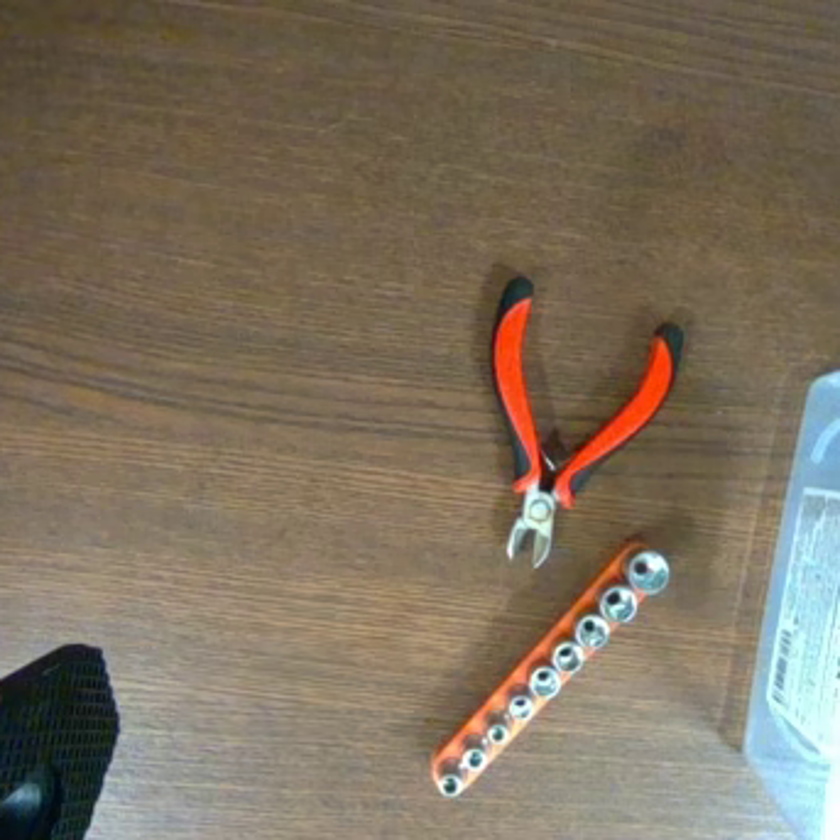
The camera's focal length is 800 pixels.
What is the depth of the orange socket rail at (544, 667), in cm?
30.4
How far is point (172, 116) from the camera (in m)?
0.317
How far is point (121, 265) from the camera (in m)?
0.313
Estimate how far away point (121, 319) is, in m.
0.312
